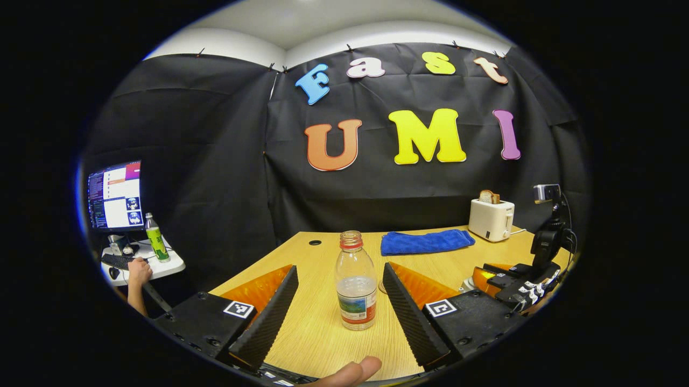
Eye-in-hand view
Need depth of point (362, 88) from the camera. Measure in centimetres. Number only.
71.9
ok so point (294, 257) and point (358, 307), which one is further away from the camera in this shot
point (294, 257)
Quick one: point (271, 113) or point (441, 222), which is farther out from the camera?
point (271, 113)
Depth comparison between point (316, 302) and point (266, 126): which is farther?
point (266, 126)
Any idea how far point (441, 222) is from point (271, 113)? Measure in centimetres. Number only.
114.1
